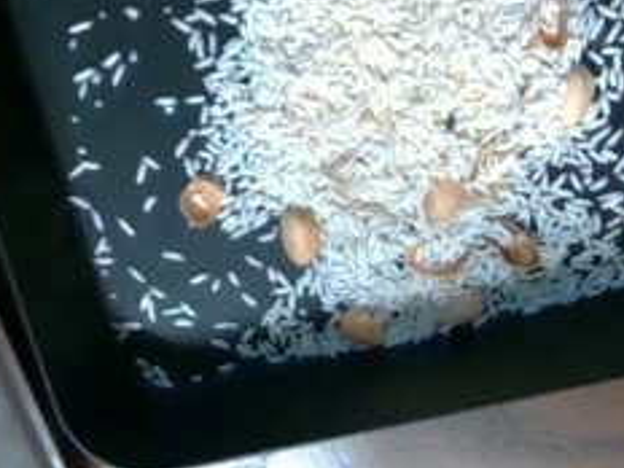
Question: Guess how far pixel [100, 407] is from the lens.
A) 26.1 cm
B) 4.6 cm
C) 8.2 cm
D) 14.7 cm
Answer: A

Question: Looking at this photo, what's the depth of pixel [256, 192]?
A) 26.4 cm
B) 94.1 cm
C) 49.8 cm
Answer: A

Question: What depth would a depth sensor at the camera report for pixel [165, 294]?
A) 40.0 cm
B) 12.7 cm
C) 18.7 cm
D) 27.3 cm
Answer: D

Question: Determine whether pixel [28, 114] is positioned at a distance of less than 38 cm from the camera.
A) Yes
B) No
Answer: A

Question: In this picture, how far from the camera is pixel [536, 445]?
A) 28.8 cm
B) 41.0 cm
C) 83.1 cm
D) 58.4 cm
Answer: A

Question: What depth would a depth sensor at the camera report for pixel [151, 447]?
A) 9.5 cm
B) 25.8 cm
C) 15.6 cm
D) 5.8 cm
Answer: B

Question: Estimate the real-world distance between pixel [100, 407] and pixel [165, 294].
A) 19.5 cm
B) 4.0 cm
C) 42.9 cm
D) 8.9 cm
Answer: B

